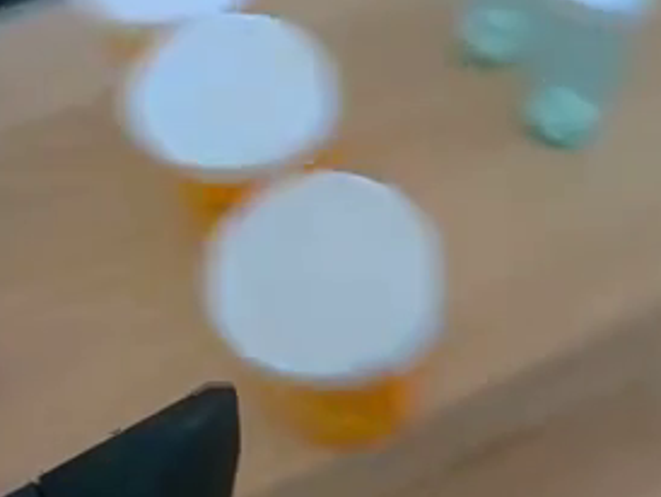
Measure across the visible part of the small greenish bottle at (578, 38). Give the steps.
Physical size ~ 2.8 cm
Edge pixels: (535, 35), (634, 43)
Size in the image = sqrt((634 - 535)**2 + (43 - 35)**2) = 99 px
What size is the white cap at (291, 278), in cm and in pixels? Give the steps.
Physical size ~ 4.8 cm
Edge pixels: (206, 278), (442, 278)
Size in the image = 442 - 206 = 236 px
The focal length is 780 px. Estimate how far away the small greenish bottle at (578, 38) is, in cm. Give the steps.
Depth = focal length * physical size / size in the image = 780 * 2.8 / 99 = 22.1 cm
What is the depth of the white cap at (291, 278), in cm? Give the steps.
Depth = focal length * physical size / size in the image = 780 * 4.8 / 236 = 15.9 cm
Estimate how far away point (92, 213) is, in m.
0.24
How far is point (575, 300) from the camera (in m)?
0.23
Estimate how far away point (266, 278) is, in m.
0.16
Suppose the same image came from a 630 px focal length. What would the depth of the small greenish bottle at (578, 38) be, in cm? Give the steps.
Depth = focal length * physical size / size in the image = 630 * 2.8 / 99 = 17.8 cm
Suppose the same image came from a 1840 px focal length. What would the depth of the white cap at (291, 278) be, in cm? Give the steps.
Depth = focal length * physical size / size in the image = 1840 * 4.8 / 236 = 37.4 cm
